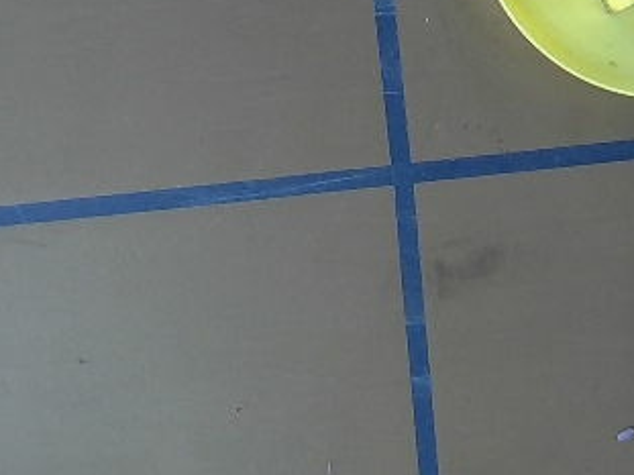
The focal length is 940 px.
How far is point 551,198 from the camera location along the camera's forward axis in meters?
0.459

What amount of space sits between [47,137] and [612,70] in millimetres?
272

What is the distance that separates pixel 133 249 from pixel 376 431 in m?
0.152

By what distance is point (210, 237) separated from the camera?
1.531ft

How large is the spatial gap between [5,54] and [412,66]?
196mm

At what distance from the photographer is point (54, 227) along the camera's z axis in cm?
46.9

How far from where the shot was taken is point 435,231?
0.463 metres

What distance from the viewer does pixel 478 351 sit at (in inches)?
18.45

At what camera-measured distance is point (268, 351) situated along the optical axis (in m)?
0.472

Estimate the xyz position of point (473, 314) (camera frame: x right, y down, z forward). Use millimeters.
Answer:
(78, 39, 467)

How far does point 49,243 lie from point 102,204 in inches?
1.30

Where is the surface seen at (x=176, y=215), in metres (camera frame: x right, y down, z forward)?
(-0.069, -0.011, 0.466)

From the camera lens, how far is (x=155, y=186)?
0.465m

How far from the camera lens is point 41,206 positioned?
0.468 m

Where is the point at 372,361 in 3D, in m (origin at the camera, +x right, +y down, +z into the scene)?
(0.028, 0.062, 0.471)

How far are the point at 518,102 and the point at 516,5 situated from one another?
46 millimetres

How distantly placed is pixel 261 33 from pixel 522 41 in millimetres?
125

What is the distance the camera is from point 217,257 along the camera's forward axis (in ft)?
1.535
